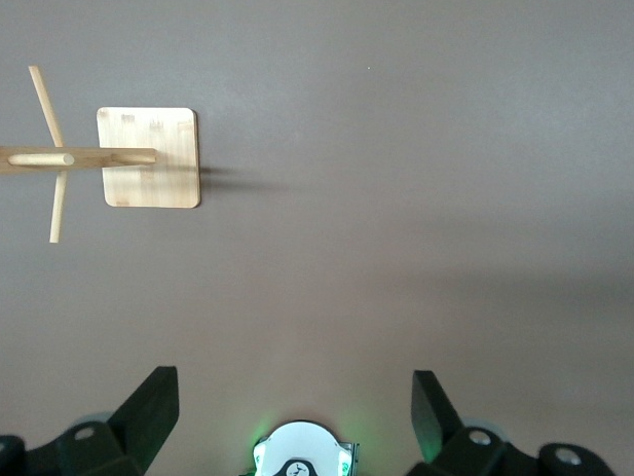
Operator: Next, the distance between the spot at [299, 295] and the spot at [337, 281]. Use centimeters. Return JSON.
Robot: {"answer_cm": 7.2}
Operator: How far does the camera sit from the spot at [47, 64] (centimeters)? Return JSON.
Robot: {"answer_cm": 64.1}
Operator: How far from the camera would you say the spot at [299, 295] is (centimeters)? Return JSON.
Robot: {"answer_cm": 69.9}
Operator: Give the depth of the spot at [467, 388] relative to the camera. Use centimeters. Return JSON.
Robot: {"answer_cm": 71.9}
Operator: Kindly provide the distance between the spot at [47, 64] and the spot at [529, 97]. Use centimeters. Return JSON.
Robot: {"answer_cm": 76.4}
